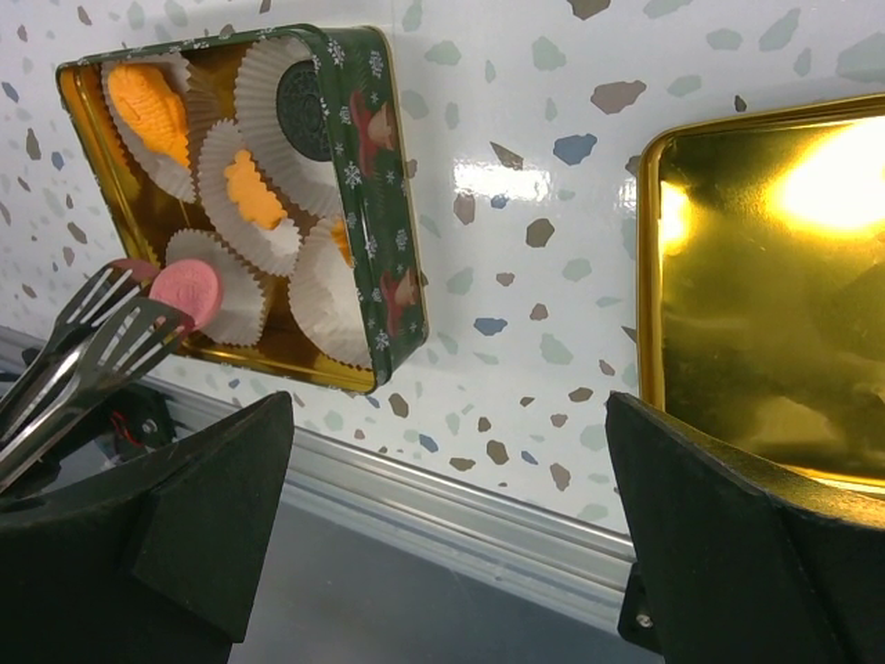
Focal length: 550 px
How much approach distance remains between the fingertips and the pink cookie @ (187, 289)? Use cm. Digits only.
14.5
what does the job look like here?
Tongs seem to be picking up or placing a pink piece at the green tin.
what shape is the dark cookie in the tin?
Round, like a disc
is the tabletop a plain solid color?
No, it's speckled
